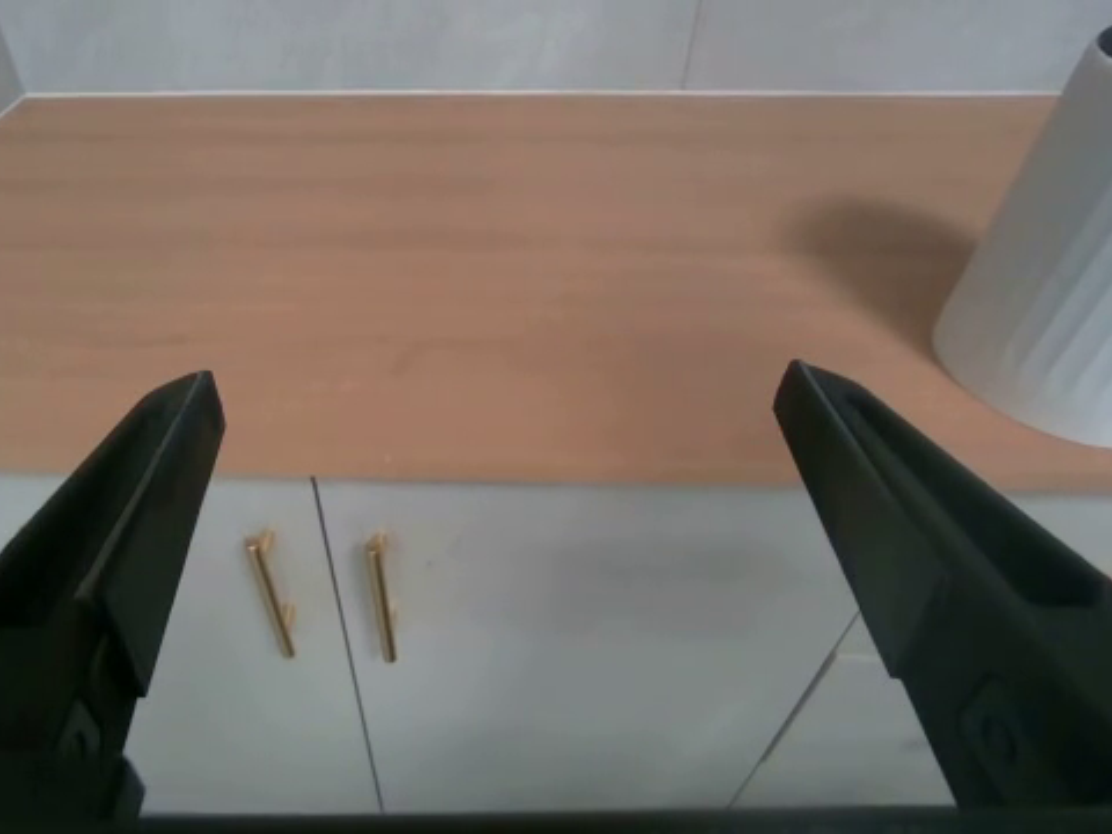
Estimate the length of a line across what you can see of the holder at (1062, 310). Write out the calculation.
True size ≈ 19.6 cm
Opposite edges: (1062, 93), (1062, 436)
Size in pixels = 436 − 93 = 343 px
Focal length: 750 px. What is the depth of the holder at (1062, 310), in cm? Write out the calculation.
Depth = focal length × true size / size in pixels = 750 × 19.6 / 343 = 42.9 cm
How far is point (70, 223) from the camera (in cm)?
66.5
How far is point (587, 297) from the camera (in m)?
0.568
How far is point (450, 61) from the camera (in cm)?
86.7
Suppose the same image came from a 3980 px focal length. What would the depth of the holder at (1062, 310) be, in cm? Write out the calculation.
Depth = focal length × true size / size in pixels = 3980 × 19.6 / 343 = 227.4 cm
